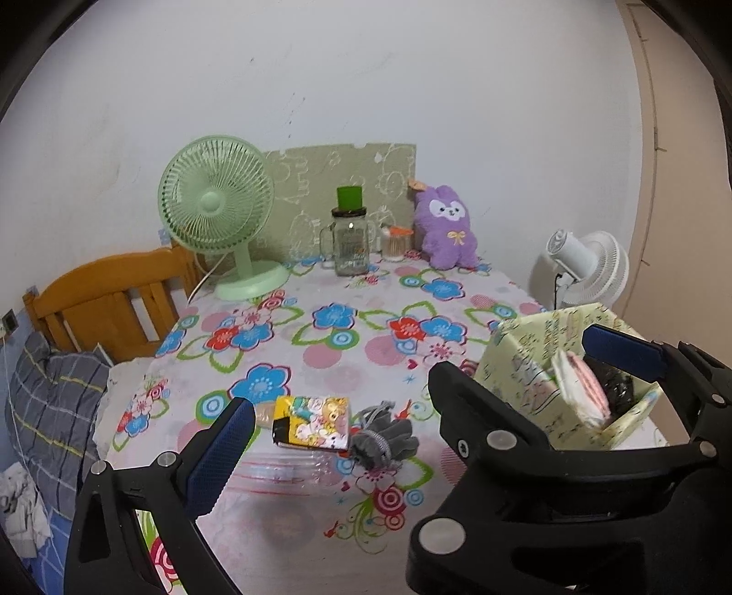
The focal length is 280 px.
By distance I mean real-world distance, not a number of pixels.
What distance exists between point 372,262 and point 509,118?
22.93 inches

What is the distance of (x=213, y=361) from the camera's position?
36.9 cm

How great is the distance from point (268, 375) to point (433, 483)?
240 mm

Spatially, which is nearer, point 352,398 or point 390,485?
point 390,485

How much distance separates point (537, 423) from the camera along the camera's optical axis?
0.192 metres

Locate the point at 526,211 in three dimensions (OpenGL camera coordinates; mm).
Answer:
(488, 336, -728)

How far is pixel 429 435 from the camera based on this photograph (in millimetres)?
266

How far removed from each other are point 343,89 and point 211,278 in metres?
0.568

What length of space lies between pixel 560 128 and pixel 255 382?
104.8 cm

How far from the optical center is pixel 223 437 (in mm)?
82

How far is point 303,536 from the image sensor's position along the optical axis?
17.9 centimetres

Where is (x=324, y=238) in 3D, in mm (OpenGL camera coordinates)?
(-113, 202, -679)

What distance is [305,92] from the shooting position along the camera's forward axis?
48.0 centimetres

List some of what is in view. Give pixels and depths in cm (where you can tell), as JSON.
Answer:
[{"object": "green lid", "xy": [350, 198], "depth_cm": 52.1}, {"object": "yellow cartoon pouch", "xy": [312, 421], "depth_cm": 25.0}, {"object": "wooden headboard", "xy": [105, 298]}, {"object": "small toothpick jar", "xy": [395, 243], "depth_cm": 63.6}, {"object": "grey knit glove", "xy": [383, 436], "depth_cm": 23.3}, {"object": "pink-and-white cloth", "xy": [580, 387], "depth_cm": 22.6}]

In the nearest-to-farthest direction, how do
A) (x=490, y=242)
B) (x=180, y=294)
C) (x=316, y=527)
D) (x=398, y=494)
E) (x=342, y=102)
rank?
(x=316, y=527) < (x=398, y=494) < (x=342, y=102) < (x=180, y=294) < (x=490, y=242)

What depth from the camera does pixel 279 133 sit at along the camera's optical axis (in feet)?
1.719

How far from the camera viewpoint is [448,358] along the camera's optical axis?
365 mm

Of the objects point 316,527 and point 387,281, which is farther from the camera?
point 387,281
